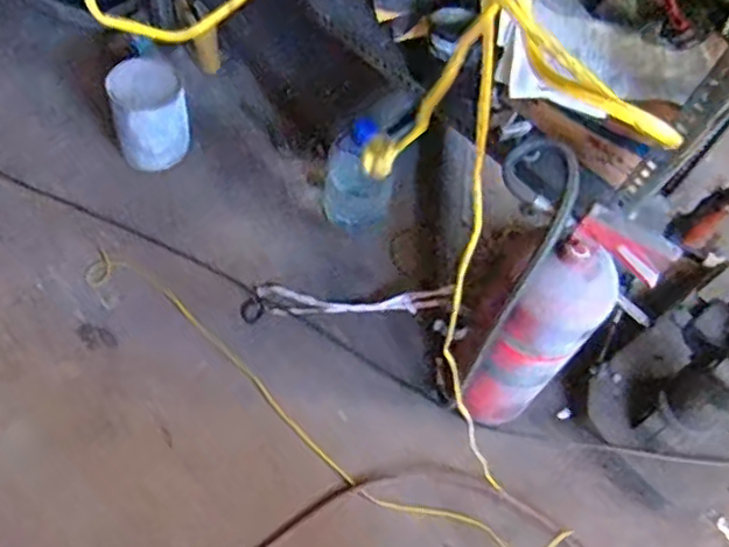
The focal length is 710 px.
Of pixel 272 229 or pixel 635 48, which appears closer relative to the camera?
pixel 635 48

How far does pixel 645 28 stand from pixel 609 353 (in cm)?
64.8

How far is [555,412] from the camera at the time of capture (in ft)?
4.90

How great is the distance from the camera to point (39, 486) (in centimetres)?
133.5

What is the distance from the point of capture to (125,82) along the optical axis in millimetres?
1611

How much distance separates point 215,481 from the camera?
137.6 centimetres

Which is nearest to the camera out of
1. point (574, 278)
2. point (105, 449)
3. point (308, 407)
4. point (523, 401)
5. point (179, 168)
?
point (574, 278)

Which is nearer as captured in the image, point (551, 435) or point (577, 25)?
point (577, 25)

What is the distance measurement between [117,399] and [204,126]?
0.67 metres

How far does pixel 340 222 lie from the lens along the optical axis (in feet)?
5.50

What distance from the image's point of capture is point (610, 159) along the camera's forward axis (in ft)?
3.69

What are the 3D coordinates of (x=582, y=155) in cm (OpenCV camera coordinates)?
(35.6, -19.3, 116.9)

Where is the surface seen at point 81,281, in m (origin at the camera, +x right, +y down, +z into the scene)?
(-0.632, 0.018, 1.580)

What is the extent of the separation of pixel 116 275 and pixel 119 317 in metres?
0.10

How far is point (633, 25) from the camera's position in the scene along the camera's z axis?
1083mm

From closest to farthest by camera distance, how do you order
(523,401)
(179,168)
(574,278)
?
(574,278) < (523,401) < (179,168)

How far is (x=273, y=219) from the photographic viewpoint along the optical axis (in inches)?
67.66

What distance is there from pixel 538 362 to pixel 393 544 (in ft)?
1.63

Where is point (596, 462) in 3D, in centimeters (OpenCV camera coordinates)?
(44.7, 36.4, 139.8)

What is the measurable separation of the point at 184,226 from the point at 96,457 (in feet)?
1.90

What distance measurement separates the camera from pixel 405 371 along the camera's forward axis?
152.0cm

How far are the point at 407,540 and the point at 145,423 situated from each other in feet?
1.84
